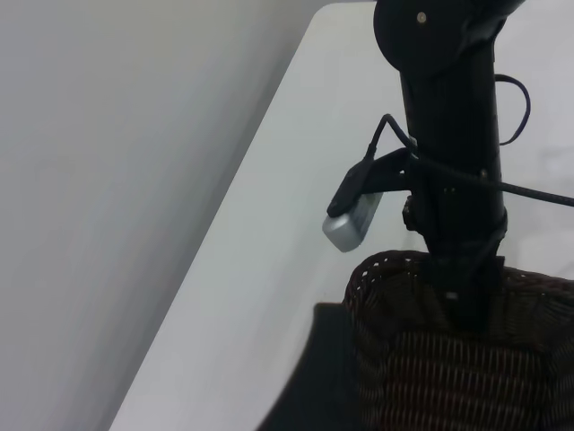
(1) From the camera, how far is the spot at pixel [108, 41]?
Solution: Roughly 62.0 centimetres.
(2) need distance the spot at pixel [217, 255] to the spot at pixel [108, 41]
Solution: ~28.7 centimetres
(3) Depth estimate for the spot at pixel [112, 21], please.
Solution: Approximately 62.0 centimetres.
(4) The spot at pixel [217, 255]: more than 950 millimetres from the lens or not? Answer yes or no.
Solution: No
